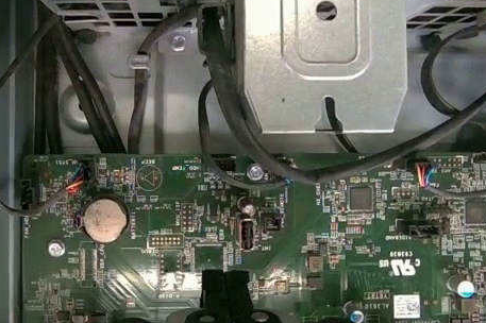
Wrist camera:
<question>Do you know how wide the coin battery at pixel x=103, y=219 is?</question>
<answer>Approx. 2.2 cm.</answer>
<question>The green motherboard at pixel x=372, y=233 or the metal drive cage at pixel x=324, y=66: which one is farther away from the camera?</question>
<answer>The green motherboard.</answer>
